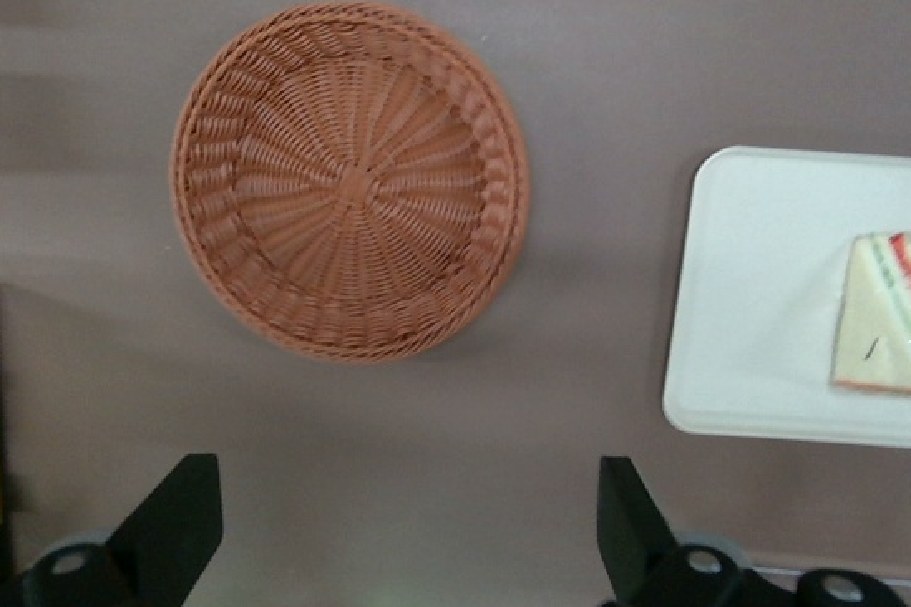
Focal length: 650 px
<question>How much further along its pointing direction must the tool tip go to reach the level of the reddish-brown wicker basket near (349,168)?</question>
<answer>16.0 in from the fingertips.</answer>
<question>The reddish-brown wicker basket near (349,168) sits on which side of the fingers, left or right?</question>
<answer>Hmm, left.</answer>
